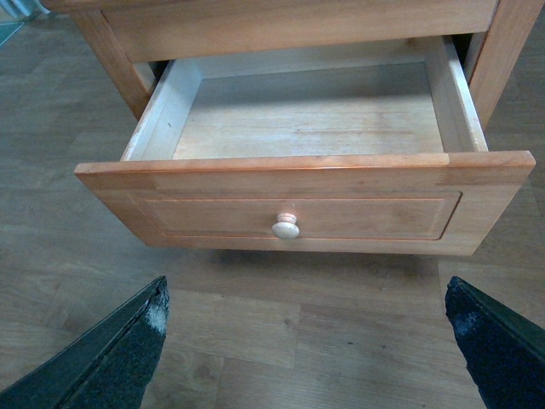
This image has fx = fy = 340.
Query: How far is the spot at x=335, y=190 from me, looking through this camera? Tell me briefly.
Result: Around 27.2 cm.
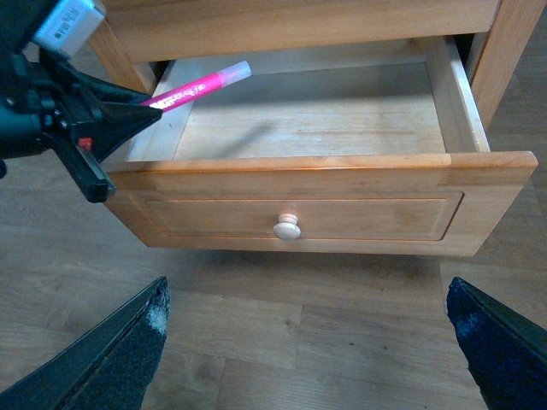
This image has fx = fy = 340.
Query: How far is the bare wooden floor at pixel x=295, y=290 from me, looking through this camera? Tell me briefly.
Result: Around 62.6 cm.
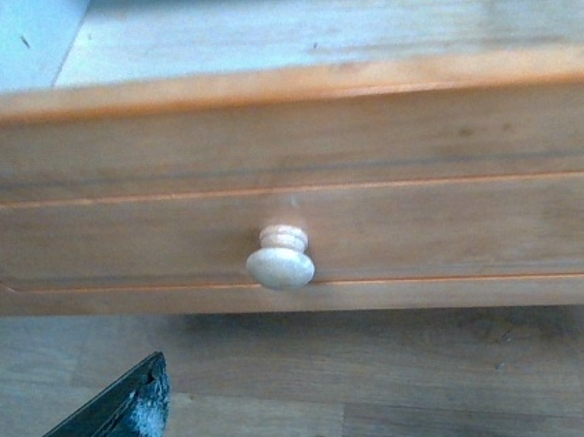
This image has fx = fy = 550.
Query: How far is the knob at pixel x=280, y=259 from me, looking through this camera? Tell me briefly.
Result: Around 19.5 cm.
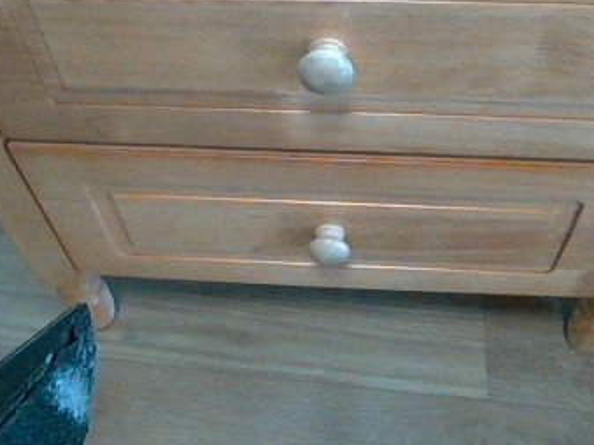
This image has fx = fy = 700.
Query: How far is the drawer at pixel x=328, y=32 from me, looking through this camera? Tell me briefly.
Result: Around 31.2 cm.
